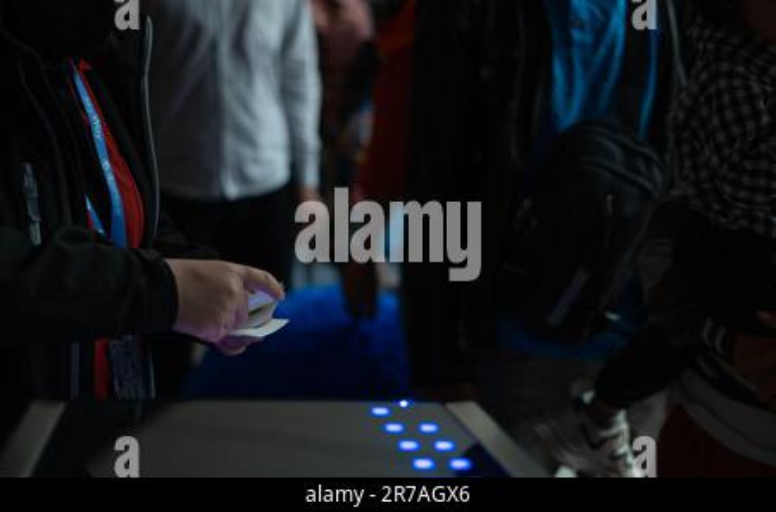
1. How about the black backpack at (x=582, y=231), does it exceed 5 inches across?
Yes
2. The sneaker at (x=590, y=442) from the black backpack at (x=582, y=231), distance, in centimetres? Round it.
44 centimetres
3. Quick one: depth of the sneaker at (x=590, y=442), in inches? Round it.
115 inches
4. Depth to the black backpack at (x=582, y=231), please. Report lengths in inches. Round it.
116 inches
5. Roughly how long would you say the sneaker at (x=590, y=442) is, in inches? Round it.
9 inches
